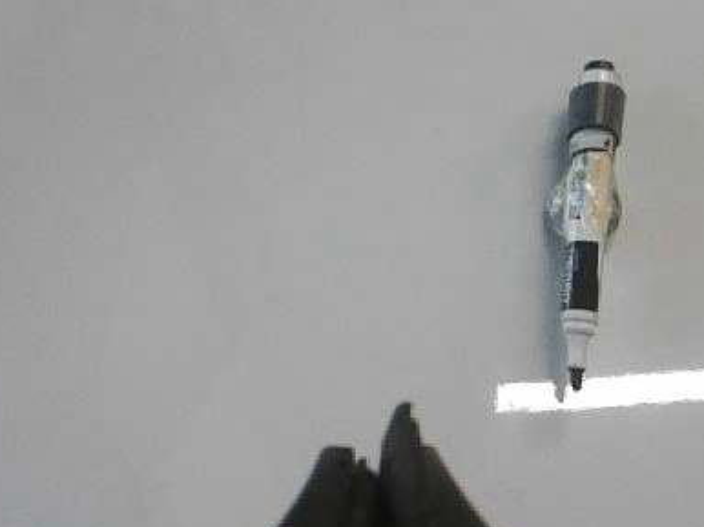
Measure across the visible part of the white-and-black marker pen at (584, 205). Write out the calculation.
Real span: about 13.2 cm
Endpoints: (575, 389), (591, 63)
Apparent span = sqrt((591 - 575)^2 + (389 - 63)^2) = 326 px
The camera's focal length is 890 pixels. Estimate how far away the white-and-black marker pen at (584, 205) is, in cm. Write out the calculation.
Depth = focal length * real span / apparent span = 890 * 13.2 / 326 = 36.0 cm
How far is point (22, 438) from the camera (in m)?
0.381
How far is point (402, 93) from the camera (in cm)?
39.7
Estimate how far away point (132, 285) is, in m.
0.390
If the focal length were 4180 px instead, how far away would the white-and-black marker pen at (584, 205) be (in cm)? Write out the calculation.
Depth = focal length * real span / apparent span = 4180 * 13.2 / 326 = 169.3 cm
